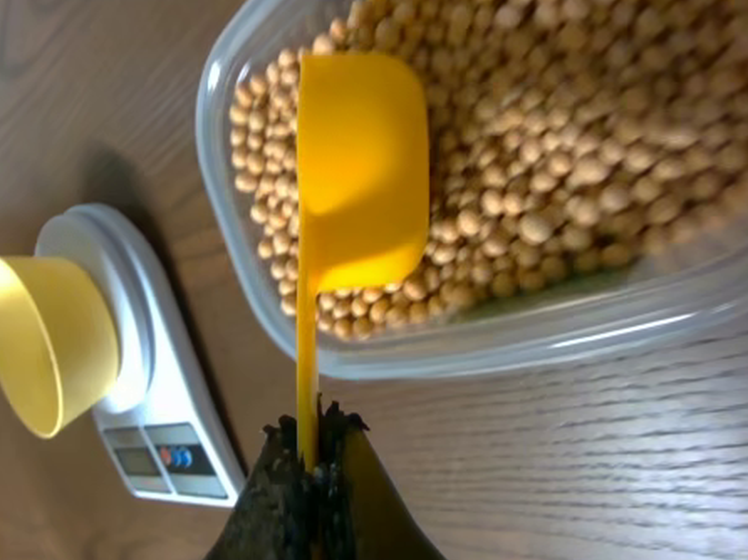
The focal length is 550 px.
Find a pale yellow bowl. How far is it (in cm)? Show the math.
Pixel: (42, 309)
Endpoints: (18, 256), (80, 412)
Span in pixels = sqrt((80 - 18)^2 + (412 - 256)^2) = 168 px
Real span ≈ 9.9 cm
Distance from the camera = focal length * real span / span in pixels = 550 * 9.9 / 168 = 32.4 cm
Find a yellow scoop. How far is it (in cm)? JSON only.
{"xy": [363, 114], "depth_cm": 12.6}
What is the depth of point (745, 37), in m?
0.109
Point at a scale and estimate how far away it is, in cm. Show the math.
Pixel: (158, 418)
Endpoints: (74, 206), (190, 502)
Span in pixels = sqrt((190 - 74)^2 + (502 - 206)^2) = 318 px
Real span ≈ 21.6 cm
Distance from the camera = focal length * real span / span in pixels = 550 * 21.6 / 318 = 37.4 cm
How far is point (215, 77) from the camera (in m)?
0.173
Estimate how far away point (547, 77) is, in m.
0.142
